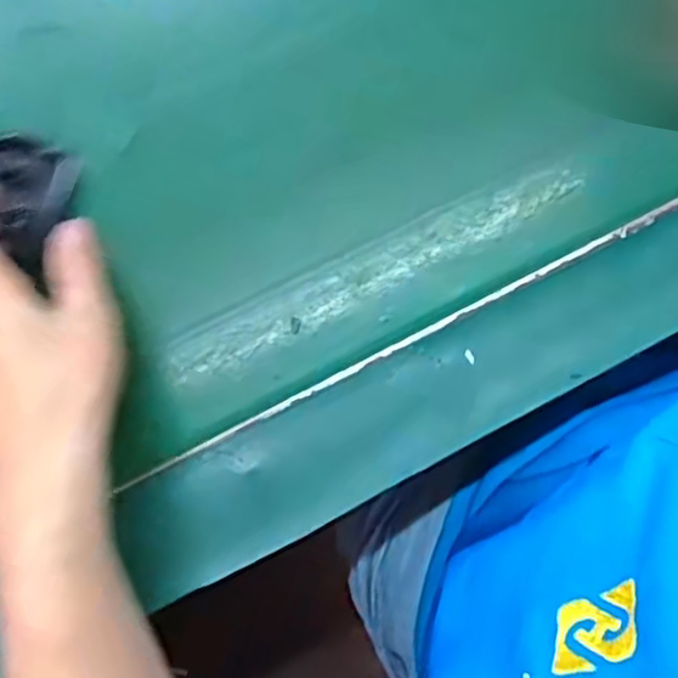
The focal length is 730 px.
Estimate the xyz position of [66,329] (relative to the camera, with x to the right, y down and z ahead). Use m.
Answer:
(-0.113, -0.008, 0.322)

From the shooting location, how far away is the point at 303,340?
0.622 m

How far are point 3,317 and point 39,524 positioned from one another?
0.269 ft

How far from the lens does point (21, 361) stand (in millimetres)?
306

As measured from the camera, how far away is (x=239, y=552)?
0.350m

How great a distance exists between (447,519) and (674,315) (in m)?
0.192

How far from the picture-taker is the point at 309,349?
0.627m

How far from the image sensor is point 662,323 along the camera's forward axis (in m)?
0.340

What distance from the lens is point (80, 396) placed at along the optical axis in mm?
310

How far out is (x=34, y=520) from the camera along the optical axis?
0.954 feet

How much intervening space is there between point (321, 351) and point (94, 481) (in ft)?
1.107

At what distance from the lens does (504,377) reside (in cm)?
34.8

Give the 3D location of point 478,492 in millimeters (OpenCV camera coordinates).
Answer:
(81, 81, 437)

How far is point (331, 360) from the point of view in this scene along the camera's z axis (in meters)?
0.622

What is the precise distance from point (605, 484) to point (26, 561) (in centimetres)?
20.9

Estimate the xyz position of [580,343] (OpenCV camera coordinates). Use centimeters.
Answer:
(11.4, -0.1, 34.4)
